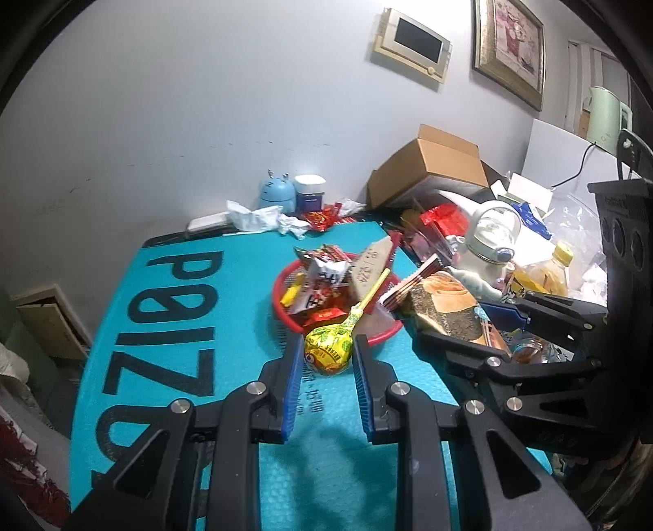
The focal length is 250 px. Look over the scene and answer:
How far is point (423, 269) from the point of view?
0.15 m

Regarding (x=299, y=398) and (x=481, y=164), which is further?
(x=481, y=164)

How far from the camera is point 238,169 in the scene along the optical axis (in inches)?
20.73

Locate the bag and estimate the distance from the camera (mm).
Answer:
(445,306), 135 mm

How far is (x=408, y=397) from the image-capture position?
0.07 metres

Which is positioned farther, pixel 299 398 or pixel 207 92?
pixel 207 92

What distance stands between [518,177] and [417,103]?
34.2 cm

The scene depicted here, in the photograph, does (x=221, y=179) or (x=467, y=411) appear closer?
(x=467, y=411)

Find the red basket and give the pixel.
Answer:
(384, 333)

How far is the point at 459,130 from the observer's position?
625mm

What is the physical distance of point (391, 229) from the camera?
1.897 feet

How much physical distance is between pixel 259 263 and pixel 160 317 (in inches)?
8.08

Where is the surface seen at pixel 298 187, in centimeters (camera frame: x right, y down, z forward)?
(-6.2, -20.8, 55.8)

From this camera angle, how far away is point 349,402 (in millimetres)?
261

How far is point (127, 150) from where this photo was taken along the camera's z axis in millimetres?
388

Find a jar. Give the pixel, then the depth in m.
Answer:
[310, 192], 0.562 m

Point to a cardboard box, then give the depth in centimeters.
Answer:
(433,163), 44.9 centimeters

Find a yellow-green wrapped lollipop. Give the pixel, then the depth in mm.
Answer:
(329, 349), 115 mm

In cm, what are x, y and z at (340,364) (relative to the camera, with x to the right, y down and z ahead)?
(0.7, 4.2, 11.4)

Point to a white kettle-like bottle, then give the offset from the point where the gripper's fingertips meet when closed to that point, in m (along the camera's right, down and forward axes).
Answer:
[492,241], offset (0.242, -0.085, 0.171)

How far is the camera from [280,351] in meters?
0.31

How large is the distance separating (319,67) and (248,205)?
385mm

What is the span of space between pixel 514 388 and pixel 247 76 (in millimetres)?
630
